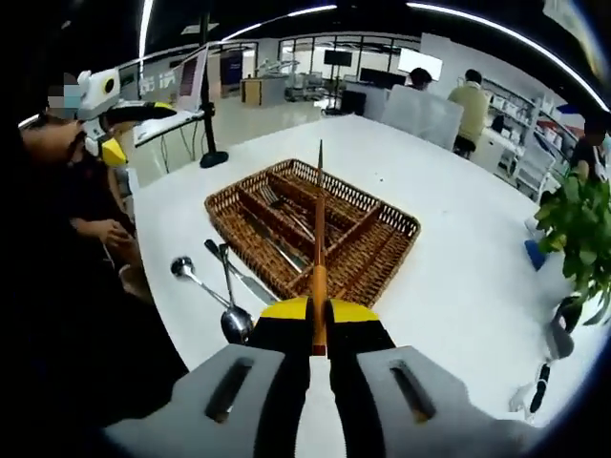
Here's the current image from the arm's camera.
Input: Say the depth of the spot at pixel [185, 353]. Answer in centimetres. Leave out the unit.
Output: 18.7
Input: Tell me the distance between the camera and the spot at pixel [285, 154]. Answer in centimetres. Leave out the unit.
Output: 63.3
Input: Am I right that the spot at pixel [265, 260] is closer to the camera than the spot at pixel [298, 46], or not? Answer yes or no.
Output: Yes.
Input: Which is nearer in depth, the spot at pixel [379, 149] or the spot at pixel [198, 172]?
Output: spot at pixel [198, 172]
